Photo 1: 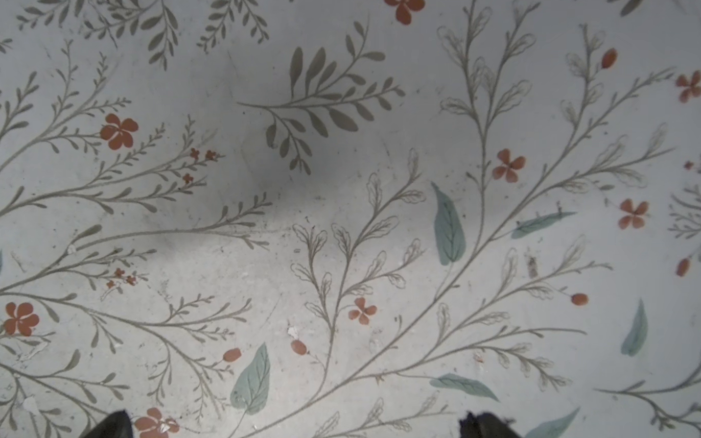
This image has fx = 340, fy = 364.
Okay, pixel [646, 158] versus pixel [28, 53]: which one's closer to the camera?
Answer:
Pixel [28, 53]
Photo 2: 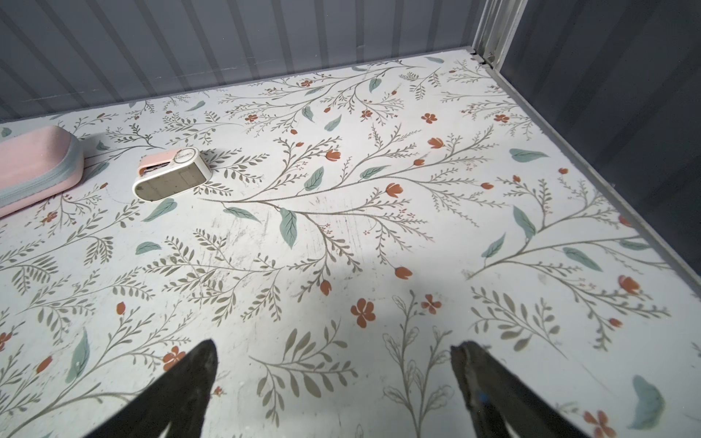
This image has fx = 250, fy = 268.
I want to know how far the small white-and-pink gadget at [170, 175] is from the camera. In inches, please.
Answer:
9.0 in
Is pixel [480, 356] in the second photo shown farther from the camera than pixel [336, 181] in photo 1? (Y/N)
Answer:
N
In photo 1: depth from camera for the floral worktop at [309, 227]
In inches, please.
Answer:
5.9 in
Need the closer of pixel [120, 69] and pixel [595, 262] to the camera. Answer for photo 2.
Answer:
Pixel [595, 262]
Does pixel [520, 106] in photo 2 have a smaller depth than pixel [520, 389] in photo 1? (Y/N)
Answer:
N
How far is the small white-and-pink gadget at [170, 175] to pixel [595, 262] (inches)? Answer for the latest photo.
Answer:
13.7 in
